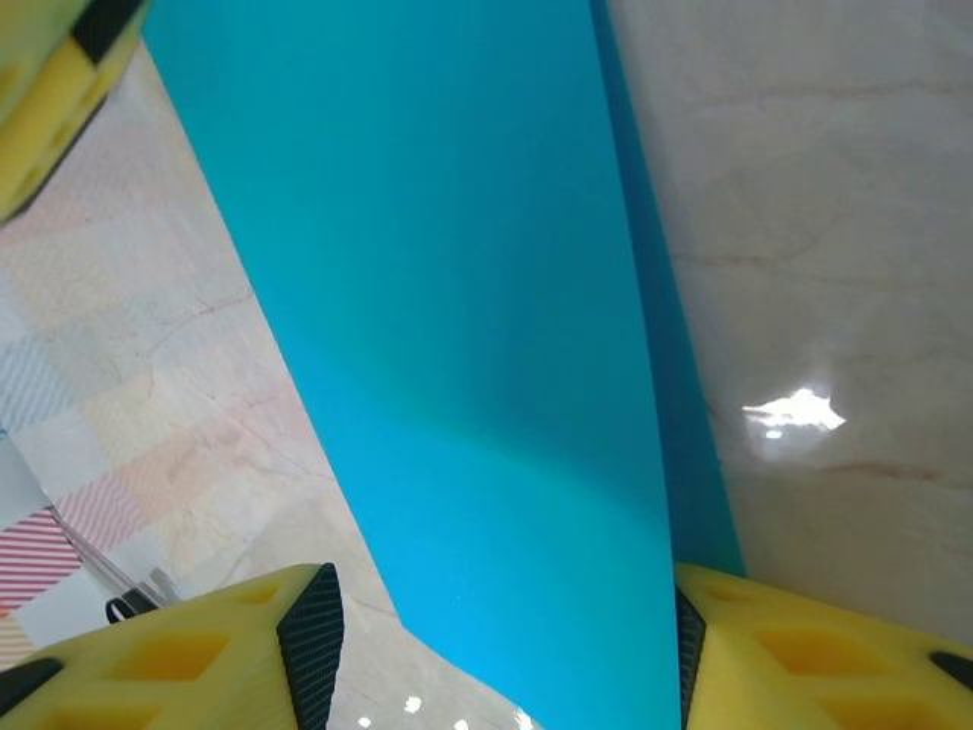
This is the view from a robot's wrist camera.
[request] I'm aiming for the teal sheet at pixel 411,166: left or right from here?
[a] right
[b] left
[reply] [b]
[request] How much reach is still needed along the approach axis to get level with the teal sheet at pixel 411,166?
[a] 4.5 centimeters
[b] 2.6 centimeters
[reply] [b]
[request] What is the vertical displacement of the teal sheet at pixel 411,166 from the gripper axis in the end effector's frame?
[a] up 6.0 centimeters
[b] down 6.0 centimeters
[reply] [a]
